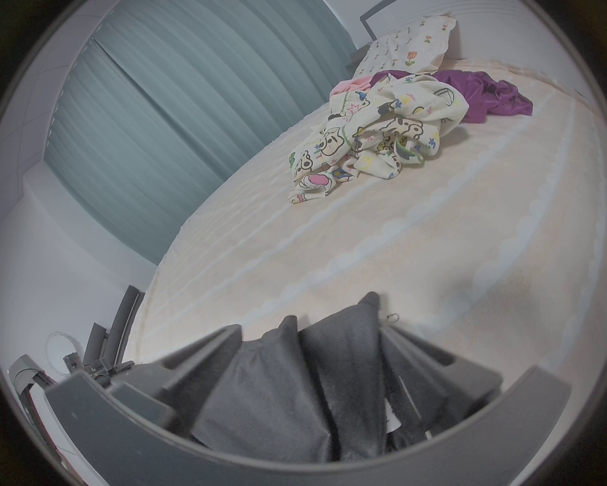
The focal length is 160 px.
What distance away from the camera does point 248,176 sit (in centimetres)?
65.2

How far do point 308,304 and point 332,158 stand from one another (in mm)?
176

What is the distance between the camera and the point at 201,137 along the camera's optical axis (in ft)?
3.613

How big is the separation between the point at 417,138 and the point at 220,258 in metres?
0.363

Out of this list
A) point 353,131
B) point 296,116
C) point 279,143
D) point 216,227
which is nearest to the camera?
point 353,131

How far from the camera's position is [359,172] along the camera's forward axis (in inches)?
8.18

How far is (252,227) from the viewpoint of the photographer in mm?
301

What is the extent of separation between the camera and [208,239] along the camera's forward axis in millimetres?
441

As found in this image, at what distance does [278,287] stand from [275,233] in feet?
0.309

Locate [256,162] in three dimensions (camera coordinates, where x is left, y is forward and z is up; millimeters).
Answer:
(239, 771, 415)

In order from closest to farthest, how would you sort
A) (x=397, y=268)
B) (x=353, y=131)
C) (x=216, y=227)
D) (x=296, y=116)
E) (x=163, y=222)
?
(x=397, y=268)
(x=353, y=131)
(x=216, y=227)
(x=296, y=116)
(x=163, y=222)

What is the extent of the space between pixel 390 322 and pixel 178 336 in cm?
35.2

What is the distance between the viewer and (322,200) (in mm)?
221

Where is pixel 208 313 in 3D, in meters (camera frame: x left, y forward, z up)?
(0.149, 0.224, -0.109)

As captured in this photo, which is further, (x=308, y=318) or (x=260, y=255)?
(x=260, y=255)

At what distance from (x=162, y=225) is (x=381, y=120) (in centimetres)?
219.3

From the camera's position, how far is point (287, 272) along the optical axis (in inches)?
7.03

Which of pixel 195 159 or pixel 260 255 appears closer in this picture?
pixel 260 255

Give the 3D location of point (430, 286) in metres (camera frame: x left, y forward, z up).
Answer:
(-0.087, 0.092, -0.029)

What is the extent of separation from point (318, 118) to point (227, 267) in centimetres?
74.0

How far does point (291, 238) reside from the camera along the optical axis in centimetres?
21.1

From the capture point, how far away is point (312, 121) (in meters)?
0.653

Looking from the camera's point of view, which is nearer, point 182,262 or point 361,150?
point 361,150
